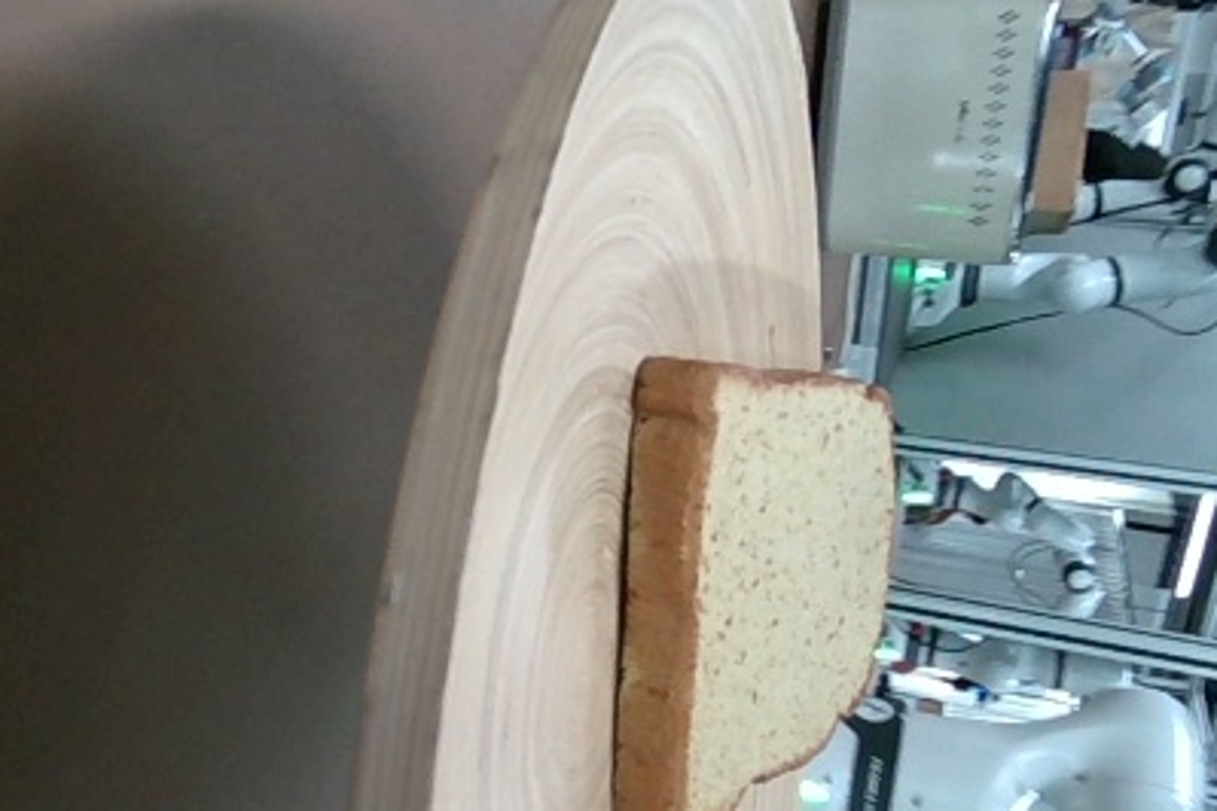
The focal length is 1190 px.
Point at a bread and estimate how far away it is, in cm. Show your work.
Location: (761, 474)
Edges: (746, 788), (768, 374)
Size in the image = √((768 - 746)² + (788 - 374)²) = 415 px
True size ≈ 9.2 cm
Depth = focal length × true size / size in the image = 1190 × 9.2 / 415 = 26.4 cm
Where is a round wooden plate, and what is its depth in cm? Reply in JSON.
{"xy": [639, 230], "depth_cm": 21.8}
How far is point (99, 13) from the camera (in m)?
0.209
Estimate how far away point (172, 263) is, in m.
0.238
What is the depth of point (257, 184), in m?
0.262
